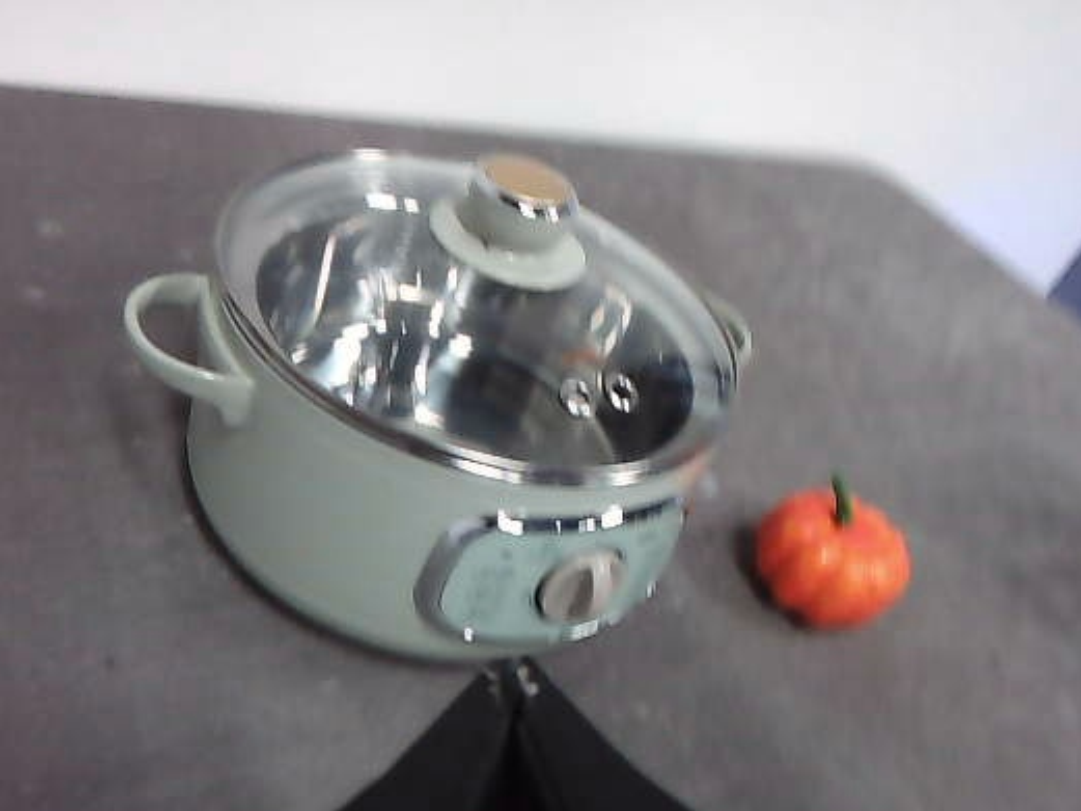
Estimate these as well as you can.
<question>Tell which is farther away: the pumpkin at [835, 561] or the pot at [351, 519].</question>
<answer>That would be the pumpkin.</answer>
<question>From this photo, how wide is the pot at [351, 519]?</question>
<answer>Close to 24.5 cm.</answer>
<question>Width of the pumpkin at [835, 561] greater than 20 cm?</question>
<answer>no</answer>
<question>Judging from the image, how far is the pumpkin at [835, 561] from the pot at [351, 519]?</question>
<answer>Roughly 27.5 cm in a straight line.</answer>
